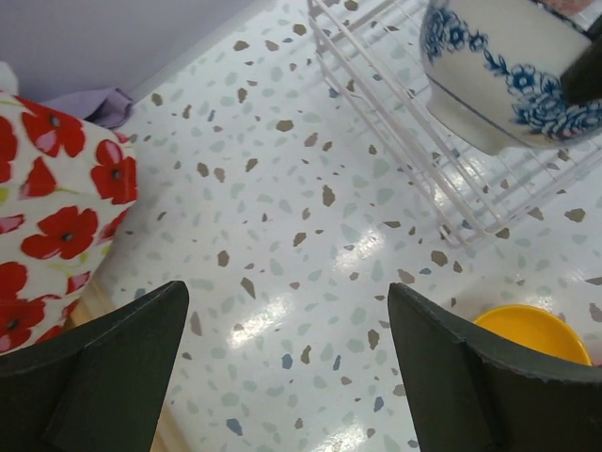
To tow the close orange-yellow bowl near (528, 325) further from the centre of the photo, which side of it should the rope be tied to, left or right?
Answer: Right.
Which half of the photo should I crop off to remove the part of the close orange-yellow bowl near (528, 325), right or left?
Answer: Right.
